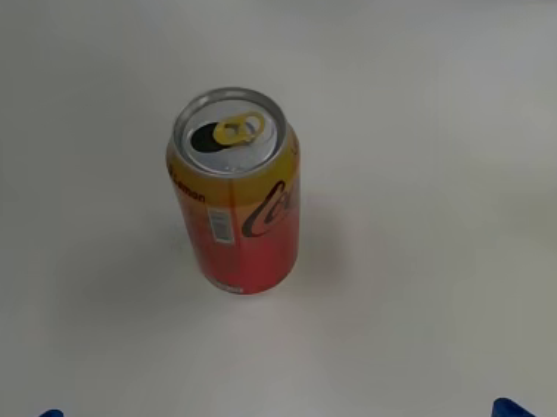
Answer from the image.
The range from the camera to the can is 269 mm.
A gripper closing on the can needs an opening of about 63 mm.
